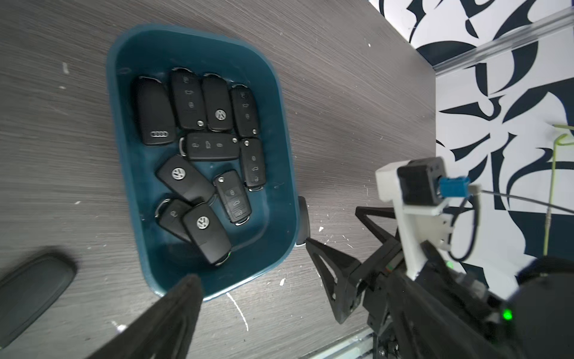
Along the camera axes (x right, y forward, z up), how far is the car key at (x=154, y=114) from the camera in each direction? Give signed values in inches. (-5.6, 8.2, 2.3)
